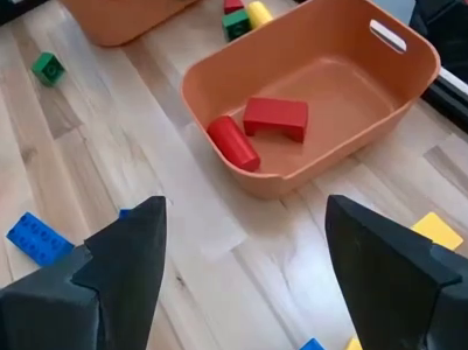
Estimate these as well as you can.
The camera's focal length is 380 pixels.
Prompt: Taking horizontal pixel position as a number rising toward the right, does the blue block near (30, 235) score lower than the red cylinder near (224, 133)?
Response: yes

Prompt: Would lifting the blue block near (30, 235) straight up in the picture leave it on the left side of the image?
Response: yes

